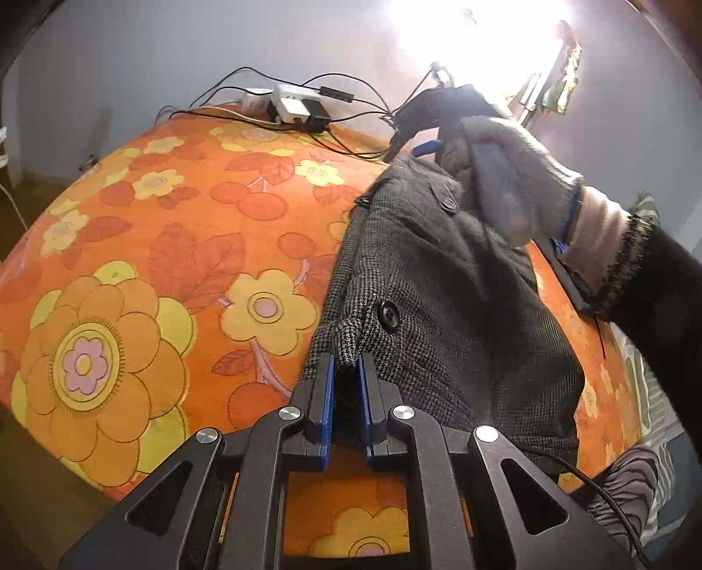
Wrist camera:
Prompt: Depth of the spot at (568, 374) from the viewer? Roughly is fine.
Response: 16 centimetres or so.

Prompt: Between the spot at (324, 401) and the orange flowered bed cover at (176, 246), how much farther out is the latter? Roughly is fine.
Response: The gap is 10 centimetres.

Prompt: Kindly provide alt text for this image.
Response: A black gripper at a dark grey buttoned fabric item on a bright orange floral cloth.

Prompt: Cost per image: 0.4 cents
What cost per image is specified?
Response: The specified cost is 0.4 cents per image.

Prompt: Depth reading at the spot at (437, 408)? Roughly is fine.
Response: 14 centimetres.

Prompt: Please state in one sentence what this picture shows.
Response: The picture shows a gripper reaching toward a dark grey buttoned textile item on an orange floral cloth, while a gloved hand holds a dark device above it.

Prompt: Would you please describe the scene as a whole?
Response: A surface covered with an orange cloth patterned with large yellow and orange flowers fills much of the view, and a dark grey textile item with buttons lies on it. A black gripper extends from the bottom edge, and a person's gloved hand holds a dark device at the upper right. Behind them are cables, plugs or adapters, a pale wall and a bright light.

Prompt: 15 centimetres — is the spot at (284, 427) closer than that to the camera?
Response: yes

